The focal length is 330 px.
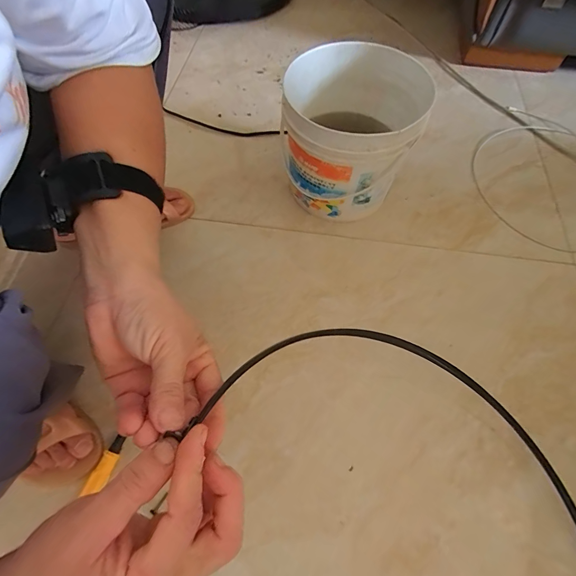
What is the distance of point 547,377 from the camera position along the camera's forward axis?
0.464m

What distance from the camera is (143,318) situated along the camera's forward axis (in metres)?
0.215

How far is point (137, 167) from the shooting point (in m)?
0.251

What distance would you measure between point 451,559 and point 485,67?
3.267 feet

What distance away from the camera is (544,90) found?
0.776m

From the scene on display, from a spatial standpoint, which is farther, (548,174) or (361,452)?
(548,174)

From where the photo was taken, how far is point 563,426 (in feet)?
1.429

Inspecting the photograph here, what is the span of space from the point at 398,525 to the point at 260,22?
1140mm

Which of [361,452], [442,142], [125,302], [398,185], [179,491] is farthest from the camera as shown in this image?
[442,142]

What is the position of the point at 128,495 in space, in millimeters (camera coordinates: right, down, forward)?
(-81, 106, 168)

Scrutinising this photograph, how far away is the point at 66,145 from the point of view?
0.804 ft

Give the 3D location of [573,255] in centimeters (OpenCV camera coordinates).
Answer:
(47.8, -5.5, 56.1)

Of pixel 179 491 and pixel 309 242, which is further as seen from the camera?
pixel 309 242

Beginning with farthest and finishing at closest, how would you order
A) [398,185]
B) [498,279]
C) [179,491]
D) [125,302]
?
1. [398,185]
2. [498,279]
3. [125,302]
4. [179,491]

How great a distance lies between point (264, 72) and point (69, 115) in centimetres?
67.3

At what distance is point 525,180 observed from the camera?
62.7 cm

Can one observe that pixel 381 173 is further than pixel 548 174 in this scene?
No

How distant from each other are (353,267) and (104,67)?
40.8cm

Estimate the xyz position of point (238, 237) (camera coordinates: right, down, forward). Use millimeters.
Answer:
(-86, -88, 566)

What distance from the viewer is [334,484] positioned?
1.319 feet

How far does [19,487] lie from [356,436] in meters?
0.402

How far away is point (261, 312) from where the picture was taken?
0.516 metres

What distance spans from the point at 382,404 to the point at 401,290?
17.9 centimetres
